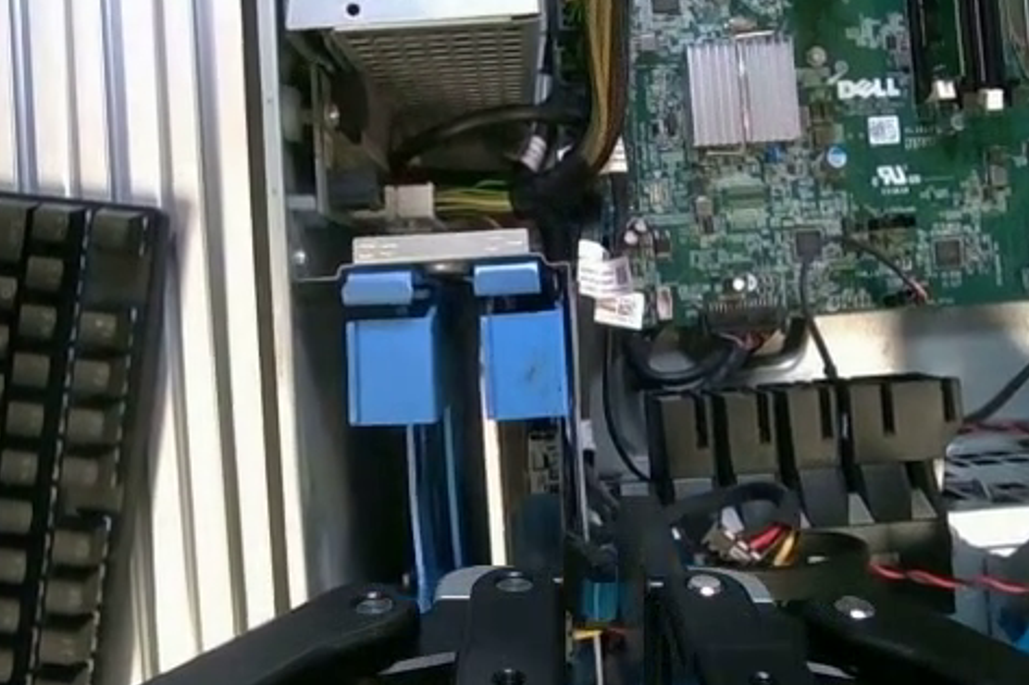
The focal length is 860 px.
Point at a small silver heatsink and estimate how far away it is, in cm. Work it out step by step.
Location: (742, 83)
Edge pixels: (738, 37), (748, 143)
Apparent span = sqrt((748 - 738)^2 + (143 - 37)^2) = 106 px
True span: about 4.4 cm
Depth = focal length * true span / apparent span = 860 * 4.4 / 106 = 35.7 cm
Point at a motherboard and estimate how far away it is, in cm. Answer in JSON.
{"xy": [923, 40], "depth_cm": 35.1}
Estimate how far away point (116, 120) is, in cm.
37.9
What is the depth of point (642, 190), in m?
0.36
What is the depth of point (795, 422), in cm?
27.8
